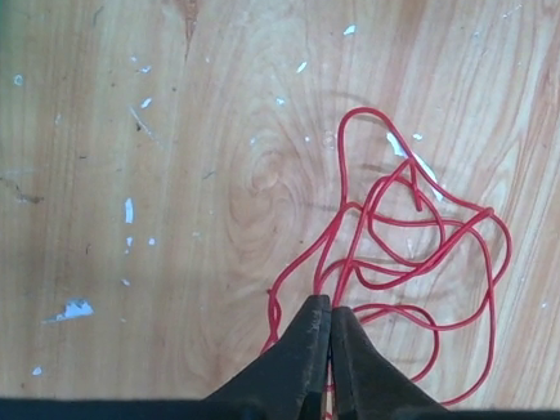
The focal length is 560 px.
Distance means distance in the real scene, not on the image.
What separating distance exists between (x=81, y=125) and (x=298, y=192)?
0.077m

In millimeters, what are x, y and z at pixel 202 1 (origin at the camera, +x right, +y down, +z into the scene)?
(-25, -69, 191)

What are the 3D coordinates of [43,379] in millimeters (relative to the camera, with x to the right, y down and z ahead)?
(-88, 64, 213)

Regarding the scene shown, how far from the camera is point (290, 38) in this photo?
7.74 inches

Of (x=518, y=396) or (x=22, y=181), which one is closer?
(x=22, y=181)

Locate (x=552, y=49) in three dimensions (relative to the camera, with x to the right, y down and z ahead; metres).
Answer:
(0.104, -0.061, 0.206)

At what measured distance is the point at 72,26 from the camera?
189mm

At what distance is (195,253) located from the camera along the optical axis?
0.685ft

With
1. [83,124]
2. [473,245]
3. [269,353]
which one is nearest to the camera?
[269,353]

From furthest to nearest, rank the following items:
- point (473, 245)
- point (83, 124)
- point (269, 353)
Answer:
point (473, 245)
point (83, 124)
point (269, 353)

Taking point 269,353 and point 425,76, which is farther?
point 425,76

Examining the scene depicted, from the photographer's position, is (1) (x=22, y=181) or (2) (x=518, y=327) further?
(2) (x=518, y=327)

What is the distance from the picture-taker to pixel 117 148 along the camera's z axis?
19.9 centimetres

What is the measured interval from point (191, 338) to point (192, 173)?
64mm

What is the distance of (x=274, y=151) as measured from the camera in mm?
204

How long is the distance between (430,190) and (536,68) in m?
0.061

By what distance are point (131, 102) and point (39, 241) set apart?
5.9cm

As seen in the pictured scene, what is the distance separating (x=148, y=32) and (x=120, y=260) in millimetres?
80

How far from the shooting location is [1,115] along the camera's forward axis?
193 mm

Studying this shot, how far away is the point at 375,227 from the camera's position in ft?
0.701

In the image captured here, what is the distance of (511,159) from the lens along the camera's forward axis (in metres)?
0.213

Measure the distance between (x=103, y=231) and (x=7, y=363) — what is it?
2.45 inches

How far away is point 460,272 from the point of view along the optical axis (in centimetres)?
22.1
